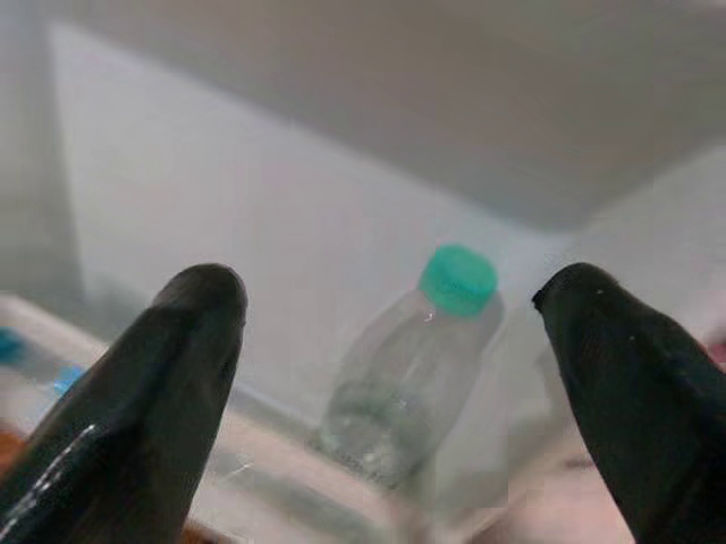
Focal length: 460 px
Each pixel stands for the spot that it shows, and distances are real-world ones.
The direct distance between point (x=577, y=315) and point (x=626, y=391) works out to 1.8 centimeters.
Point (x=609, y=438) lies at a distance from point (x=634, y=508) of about 1.0 centimeters.
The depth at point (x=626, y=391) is 7.1 centimeters.
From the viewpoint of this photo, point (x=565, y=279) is 9.3 centimeters away.
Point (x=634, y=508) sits 7.1 centimeters from the camera.
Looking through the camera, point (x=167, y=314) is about 7.2 centimeters away.
